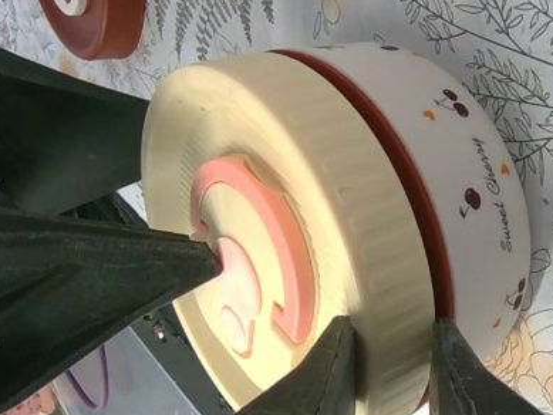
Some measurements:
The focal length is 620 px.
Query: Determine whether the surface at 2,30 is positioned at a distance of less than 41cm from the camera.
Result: no
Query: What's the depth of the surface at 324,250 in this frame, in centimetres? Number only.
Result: 14
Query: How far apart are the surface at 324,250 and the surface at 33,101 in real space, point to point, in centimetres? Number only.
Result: 13
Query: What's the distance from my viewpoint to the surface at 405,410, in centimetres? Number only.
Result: 15
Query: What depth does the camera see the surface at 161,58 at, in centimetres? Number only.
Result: 33
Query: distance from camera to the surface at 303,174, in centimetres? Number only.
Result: 14
